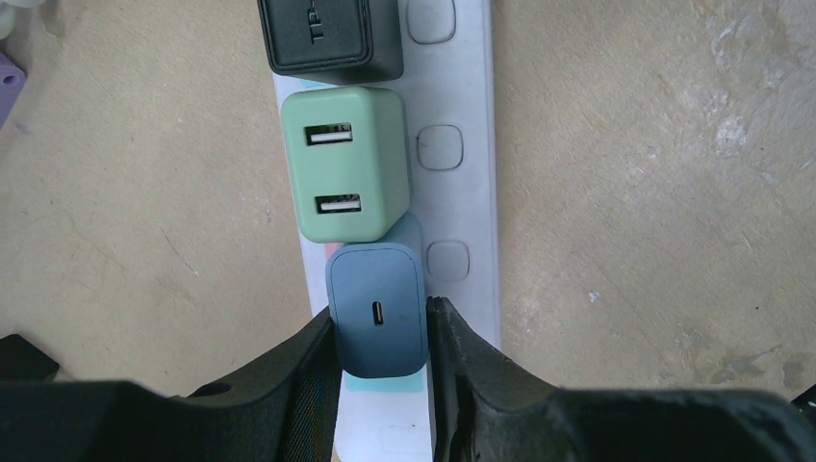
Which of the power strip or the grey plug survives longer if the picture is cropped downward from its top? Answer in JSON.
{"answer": "the grey plug"}
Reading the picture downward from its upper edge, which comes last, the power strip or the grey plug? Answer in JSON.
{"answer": "the grey plug"}
